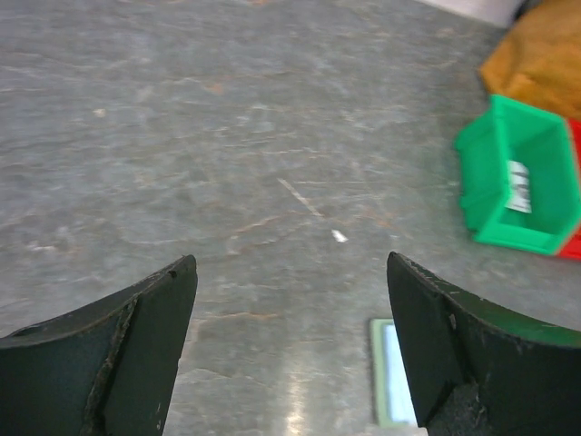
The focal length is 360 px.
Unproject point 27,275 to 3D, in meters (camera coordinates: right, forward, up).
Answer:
(-0.233, 0.306, -0.049)

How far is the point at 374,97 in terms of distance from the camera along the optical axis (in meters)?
0.487

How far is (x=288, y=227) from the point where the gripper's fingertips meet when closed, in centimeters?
24.2

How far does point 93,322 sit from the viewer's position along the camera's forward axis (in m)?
0.079

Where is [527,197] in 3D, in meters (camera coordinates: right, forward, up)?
(0.323, 0.491, 0.030)

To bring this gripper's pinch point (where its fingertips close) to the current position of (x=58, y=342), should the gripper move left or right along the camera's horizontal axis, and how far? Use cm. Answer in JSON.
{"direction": "left", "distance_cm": 4.1}

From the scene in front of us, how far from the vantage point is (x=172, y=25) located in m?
0.429

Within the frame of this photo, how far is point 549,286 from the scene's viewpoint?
47.4 centimetres

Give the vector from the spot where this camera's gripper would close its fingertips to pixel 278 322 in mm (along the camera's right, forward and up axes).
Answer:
(-16, 207, -83)

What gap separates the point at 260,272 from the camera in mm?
367

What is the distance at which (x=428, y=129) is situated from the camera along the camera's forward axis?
19.63 inches

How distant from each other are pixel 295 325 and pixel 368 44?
0.410 m

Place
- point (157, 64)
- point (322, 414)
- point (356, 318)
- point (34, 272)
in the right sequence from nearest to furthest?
point (34, 272)
point (322, 414)
point (356, 318)
point (157, 64)

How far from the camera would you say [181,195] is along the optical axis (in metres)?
0.367

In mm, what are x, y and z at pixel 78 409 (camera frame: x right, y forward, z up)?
(-42, 68, -37)

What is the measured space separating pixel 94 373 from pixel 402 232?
1.302 feet

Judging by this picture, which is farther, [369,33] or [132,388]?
[369,33]

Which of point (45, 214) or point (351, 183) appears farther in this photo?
point (351, 183)

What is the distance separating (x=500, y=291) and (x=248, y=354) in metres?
0.326

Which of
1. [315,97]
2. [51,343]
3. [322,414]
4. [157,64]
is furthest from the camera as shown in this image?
[315,97]

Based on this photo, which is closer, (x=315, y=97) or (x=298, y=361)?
(x=298, y=361)

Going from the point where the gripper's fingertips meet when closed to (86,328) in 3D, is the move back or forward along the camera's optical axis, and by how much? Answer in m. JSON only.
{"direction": "back", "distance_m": 0.074}

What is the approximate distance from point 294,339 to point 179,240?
151 mm

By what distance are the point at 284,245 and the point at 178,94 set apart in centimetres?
21.0

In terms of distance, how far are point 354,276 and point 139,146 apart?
269 millimetres

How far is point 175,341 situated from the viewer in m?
0.122

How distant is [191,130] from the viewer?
393 millimetres
